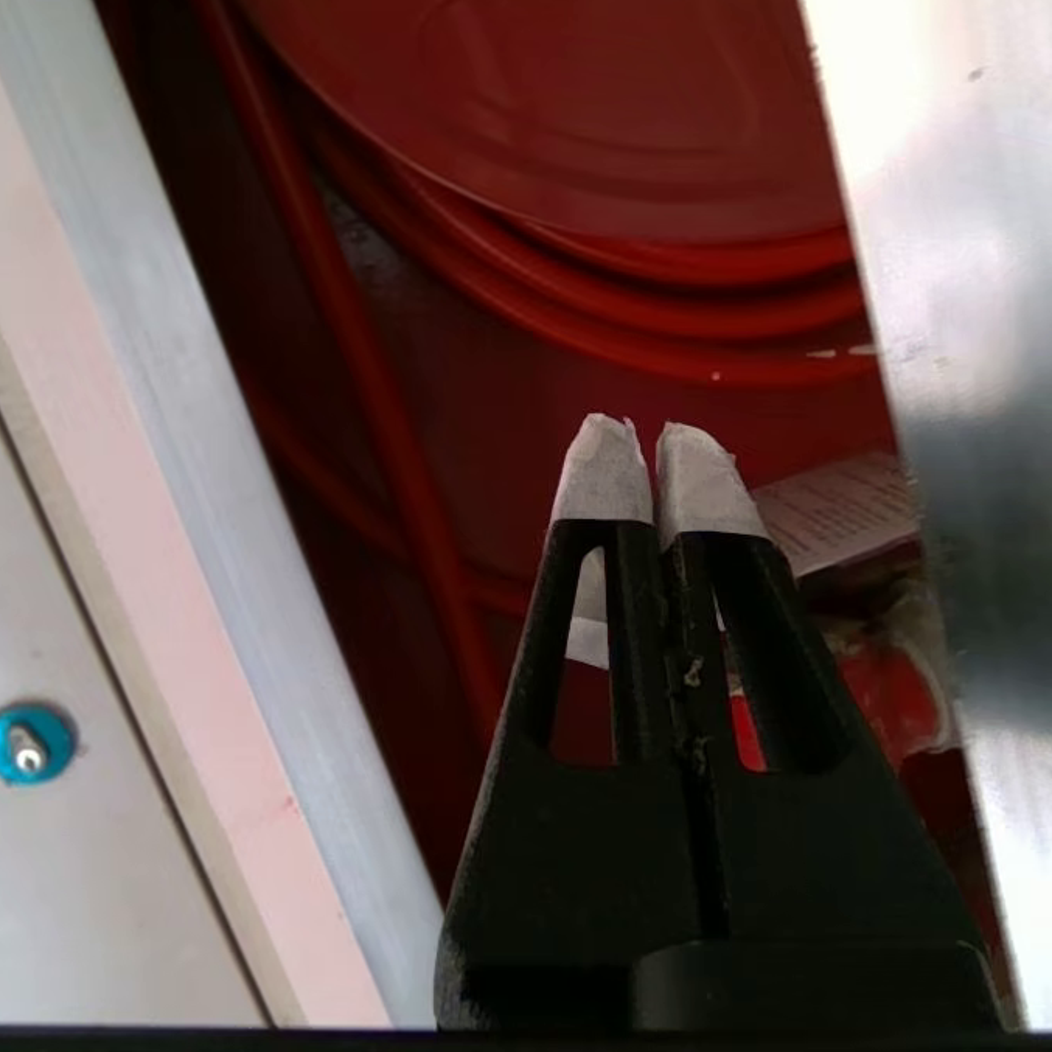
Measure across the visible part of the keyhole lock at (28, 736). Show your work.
Actual span ~ 4.8 cm
Edge pixels: (28, 703), (28, 783)
Span in pixels = 783 - 703 = 80 px
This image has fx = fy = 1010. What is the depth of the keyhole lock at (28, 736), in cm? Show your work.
Distance from the camera = focal length * actual span / span in pixels = 1010 * 4.8 / 80 = 60.6 cm
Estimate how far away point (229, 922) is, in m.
0.625
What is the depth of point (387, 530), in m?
0.477
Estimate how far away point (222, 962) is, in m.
0.629
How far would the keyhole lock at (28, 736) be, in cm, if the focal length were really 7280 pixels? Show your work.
Distance from the camera = focal length * actual span / span in pixels = 7280 * 4.8 / 80 = 436.8 cm
